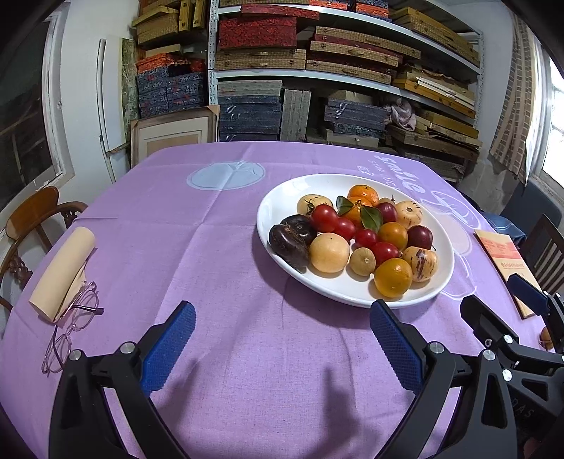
[request] At which pixel can you see a dark red plum, and how far away, in centimeters? Not visible? Then just say "missing".
[reply] <420, 237>, 23 centimetres
[request] Does the camera see pixel <188, 397> at a greater distance than pixel <245, 317>?
[reply] No.
[request] Find the white plate. Give the pixel, then the depth in centimeters. Not visible? Then just say "missing".
[reply] <279, 212>, 28 centimetres
[request] Give the pixel coordinates of the desk. Not visible? Then just say "missing".
[reply] <212, 247>
[request] What's the depth to pixel <200, 175>? I need it in centimeters.
[reply] ~43 centimetres.
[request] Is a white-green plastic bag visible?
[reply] No.
[request] Locate a pale yellow round fruit and estimate the distance from the camera (centimeters). Not visible? Then just say "missing".
[reply] <330, 252>, 20 centimetres
